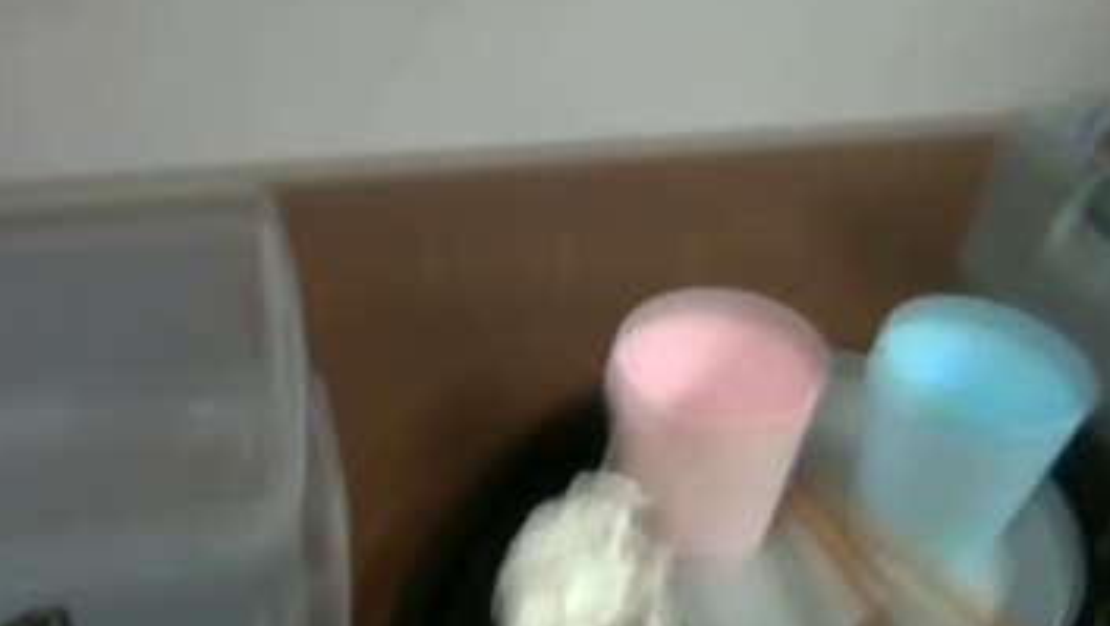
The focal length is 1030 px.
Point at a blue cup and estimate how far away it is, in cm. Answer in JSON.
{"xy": [985, 388], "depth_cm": 41.0}
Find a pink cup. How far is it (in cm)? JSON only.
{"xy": [721, 360], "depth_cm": 40.6}
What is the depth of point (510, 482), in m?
0.420
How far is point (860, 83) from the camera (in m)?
0.747
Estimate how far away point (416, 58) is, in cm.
63.9
